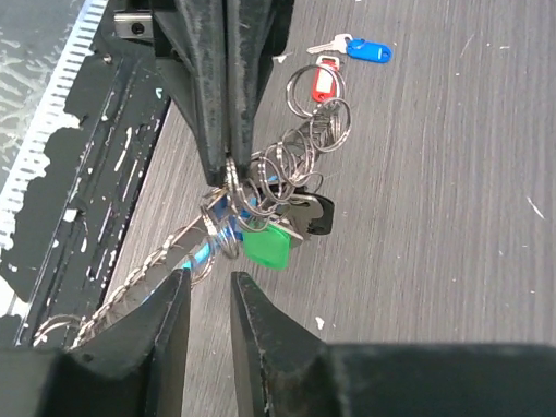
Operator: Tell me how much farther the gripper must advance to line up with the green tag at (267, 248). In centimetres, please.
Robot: About 3.1 centimetres, forward only.
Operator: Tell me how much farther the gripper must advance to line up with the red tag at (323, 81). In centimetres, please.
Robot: About 32.3 centimetres, forward only.
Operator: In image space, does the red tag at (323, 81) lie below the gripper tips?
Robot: No.
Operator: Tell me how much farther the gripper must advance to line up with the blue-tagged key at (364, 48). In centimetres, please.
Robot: About 36.3 centimetres, forward only.
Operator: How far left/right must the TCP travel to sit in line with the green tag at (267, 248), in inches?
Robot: It comes to 1.0 inches to the right.
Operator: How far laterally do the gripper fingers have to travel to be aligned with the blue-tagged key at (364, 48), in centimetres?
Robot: Looks like 16.3 centimetres to the right.
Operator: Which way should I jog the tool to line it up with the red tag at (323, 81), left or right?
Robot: Going by the photo, right.
